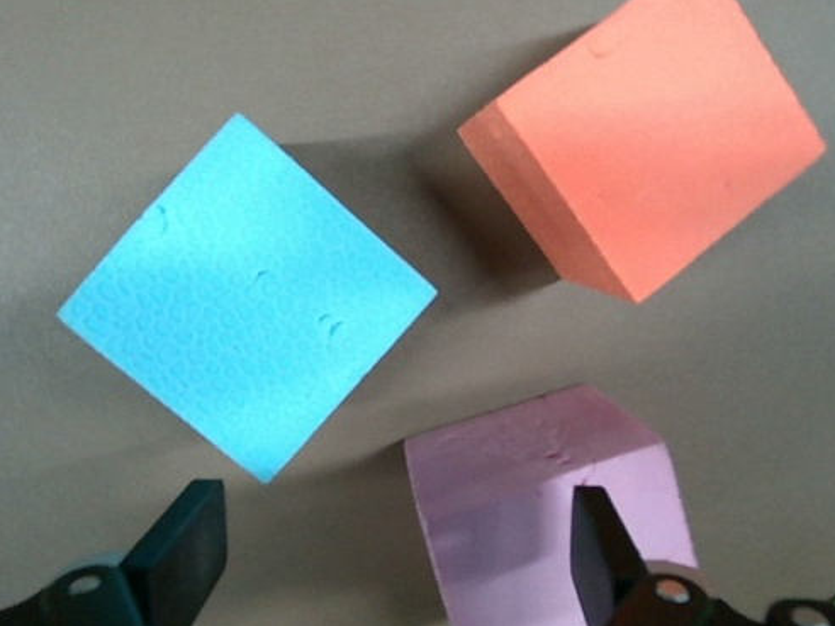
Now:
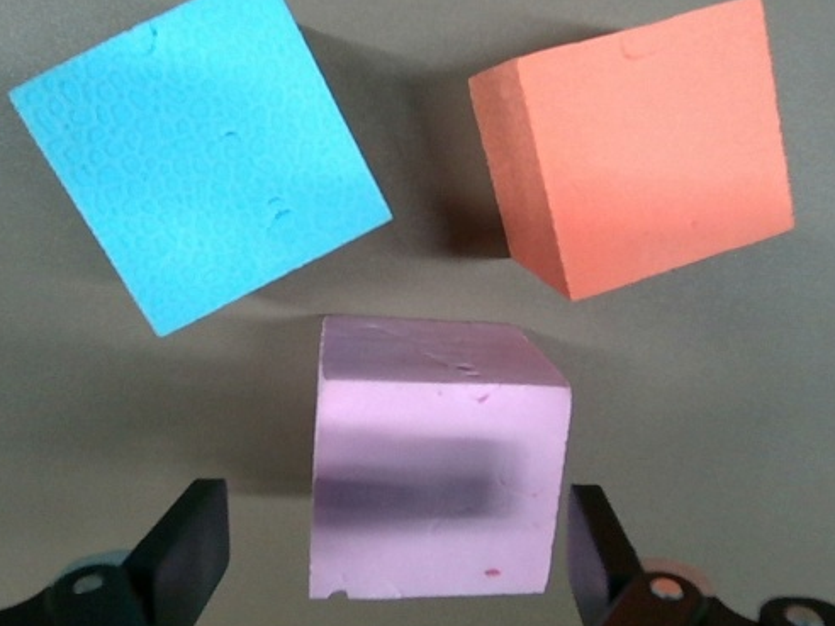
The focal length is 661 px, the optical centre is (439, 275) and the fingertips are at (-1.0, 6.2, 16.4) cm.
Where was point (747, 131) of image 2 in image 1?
[741, 75]
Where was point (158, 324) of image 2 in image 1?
[260, 471]
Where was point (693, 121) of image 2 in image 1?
[685, 89]
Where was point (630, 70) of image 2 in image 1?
[606, 66]
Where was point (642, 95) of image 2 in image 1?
[627, 86]
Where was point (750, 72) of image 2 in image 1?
[722, 19]
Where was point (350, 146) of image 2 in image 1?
[374, 242]
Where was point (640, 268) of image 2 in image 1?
[691, 248]
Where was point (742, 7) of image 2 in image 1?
out of view
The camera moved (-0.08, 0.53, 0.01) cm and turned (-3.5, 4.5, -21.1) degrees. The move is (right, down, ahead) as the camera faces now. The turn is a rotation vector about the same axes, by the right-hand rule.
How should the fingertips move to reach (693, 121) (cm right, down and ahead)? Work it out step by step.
Same point in image 1: (685, 89)
Lens distortion: small
Without the rotation = (685, 89) rotated by (3.5, -4.5, 21.1) degrees = (688, 143)
Parallax in y = 143 - 121 = 22 px
Pixels from centre = 143 - 275 = -132 px
Depth = (focal length * move down - pixels from centre * move ahead) / parallax = (661 * 0.53 - (-132) * 0.01) / 22 = (350.33 - (-1.32)) / 22 = 351.65 / 22 = 16.0 cm
Right of the camera = (x - centre x) * depth / focal length = (693 - 439) * 16.0 / 661 = 6.1 cm
Down from the camera = (y - centre y) * depth / focal length = (121 - 275) * 16.0 / 661 = -3.7 cm
From the fingertips = (right, down, depth) - fingertips = (6.1, -3.7, 16.0) - (-1.0, 6.2, 16.4) = (7.1, -9.9, -0.4) cm
Would the fingertips close on that exact spot? no
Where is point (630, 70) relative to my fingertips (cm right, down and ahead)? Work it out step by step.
Same point in image 1: (606, 66)
Lens distortion: small
Without the rotation = (606, 66) rotated by (3.5, -4.5, 21.1) degrees = (626, 92)
Parallax in y = 92 - 70 = 22 px
Pixels from centre = 92 - 275 = -183 px
Depth = (focal length * move down - pixels from centre * move ahead) / parallax = (661 * 0.53 - (-183) * 0.01) / 22 = (350.33 - (-1.83)) / 22 = 352.16 / 22 = 16.0 cm
Right of the camera = (x - centre x) * depth / focal length = (630 - 439) * 16.0 / 661 = 4.6 cm
Down from the camera = (y - centre y) * depth / focal length = (70 - 275) * 16.0 / 661 = -5.0 cm
From the fingertips = (right, down, depth) - fingertips = (4.6, -5.0, 16.0) - (-1.0, 6.2, 16.4) = (5.6, -11.2, -0.4) cm
Would the fingertips close on that exact spot? no
